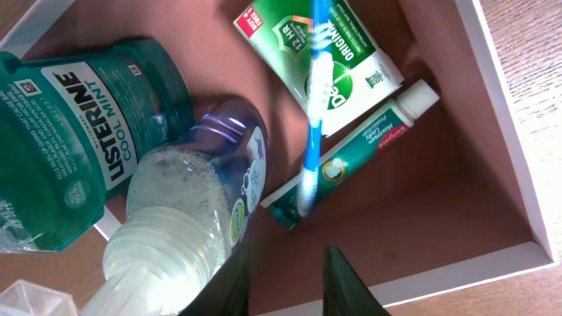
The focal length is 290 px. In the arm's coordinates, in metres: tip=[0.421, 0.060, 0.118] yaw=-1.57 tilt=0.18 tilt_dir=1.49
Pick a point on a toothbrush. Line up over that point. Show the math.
Toothbrush: pixel (320, 62)
Going straight down, the gripper lands at: (306, 149)
Error right in the image ≈ 0.007 m
Error up in the image ≈ 0.055 m
Image right, in the arm's axes = (cos(yaw), sin(yaw)) = (cos(-1.57), sin(-1.57)) = (0.001, -1.000)
Image up, in the arm's axes = (-sin(yaw), cos(yaw)) = (1.000, 0.001)
Move = error right × image right + error up × image up = 0.007 × (0.001, -1.000) + 0.055 × (1.000, 0.001) = (0.055, -0.007) m
Target = tip + move = (0.421, 0.060) + (0.055, -0.007) = (0.476, 0.053) m
Length of the move = √(0.055² + (-0.007)²) = 0.055 m
Lined up before the move (within 0.02 m)? 0.055 ≥ 0.02, so no
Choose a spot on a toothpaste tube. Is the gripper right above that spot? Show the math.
Toothpaste tube: pixel (387, 124)
Going straight down, the gripper lands at: (306, 149)
Error right in the image ≈ 0.049 m
Error up in the image ≈ 0.020 m
Image right, in the arm's axes = (cos(yaw), sin(yaw)) = (cos(-1.57), sin(-1.57)) = (0.001, -1.000)
Image up, in the arm's axes = (-sin(yaw), cos(yaw)) = (1.000, 0.001)
Move = error right × image right + error up × image up = 0.049 × (0.001, -1.000) + 0.020 × (1.000, 0.001) = (0.020, -0.049) m
Target = tip + move = (0.421, 0.060) + (0.020, -0.049) = (0.441, 0.011) m
Length of the move = √(0.020² + (-0.049)²) = 0.053 m
Lined up (within 0.02 m)? 0.053 ≥ 0.02, so no
